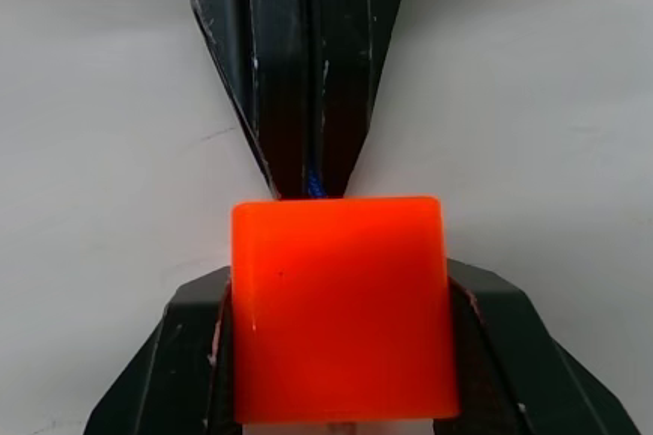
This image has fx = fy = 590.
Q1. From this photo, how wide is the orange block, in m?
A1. 0.029

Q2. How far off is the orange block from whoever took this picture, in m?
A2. 0.079

